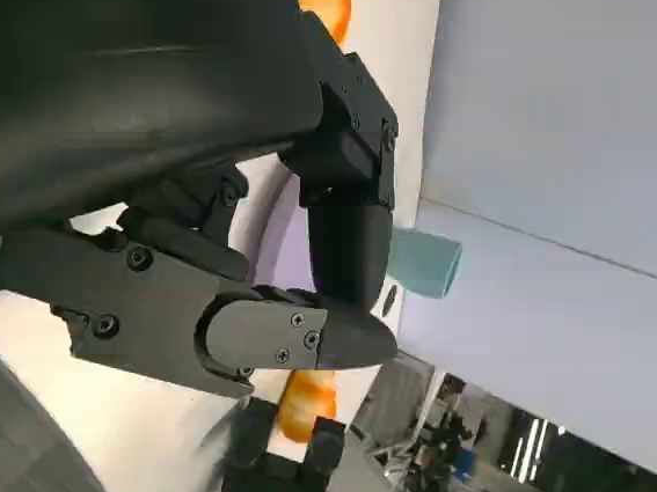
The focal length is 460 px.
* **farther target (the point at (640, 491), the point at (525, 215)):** the point at (640, 491)
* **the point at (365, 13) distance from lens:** 37 cm
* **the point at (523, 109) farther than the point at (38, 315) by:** 36 cm
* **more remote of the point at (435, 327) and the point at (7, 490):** the point at (7, 490)
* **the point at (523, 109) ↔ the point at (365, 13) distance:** 27 cm
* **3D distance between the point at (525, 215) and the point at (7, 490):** 129 cm
